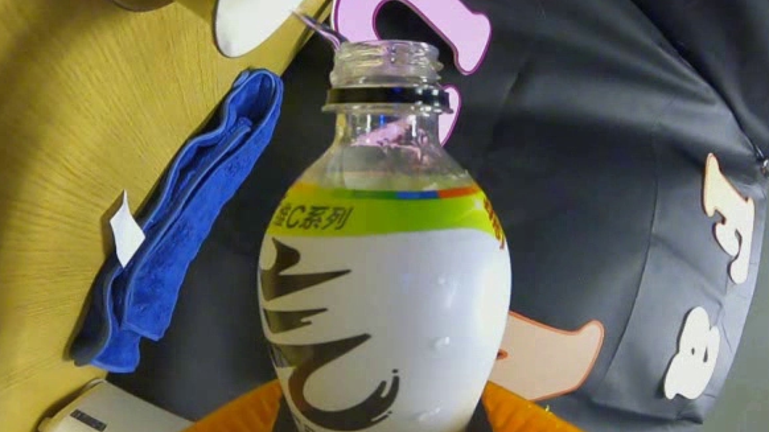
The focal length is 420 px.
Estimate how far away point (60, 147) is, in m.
0.15
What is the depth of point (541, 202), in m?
0.68
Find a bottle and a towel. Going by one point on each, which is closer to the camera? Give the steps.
Bottle: at (383, 259), depth ≈ 8.2 cm
Towel: at (131, 295), depth ≈ 29.6 cm
Compare the depths: 8.2 < 29.6
Closer to the camera: bottle
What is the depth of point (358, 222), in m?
0.09
